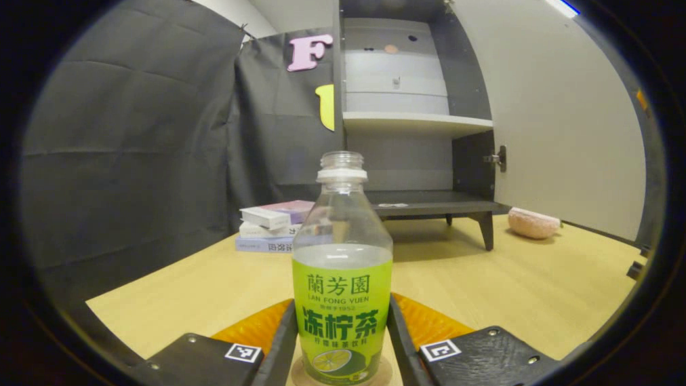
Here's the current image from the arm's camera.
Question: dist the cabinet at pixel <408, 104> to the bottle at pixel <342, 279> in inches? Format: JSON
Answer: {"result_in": 29.6}

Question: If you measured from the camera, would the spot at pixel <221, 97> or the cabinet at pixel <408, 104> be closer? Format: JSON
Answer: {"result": "cabinet at pixel <408, 104>"}

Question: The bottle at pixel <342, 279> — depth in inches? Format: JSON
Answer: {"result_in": 4.0}

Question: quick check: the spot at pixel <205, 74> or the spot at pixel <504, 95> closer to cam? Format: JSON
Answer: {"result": "spot at pixel <504, 95>"}

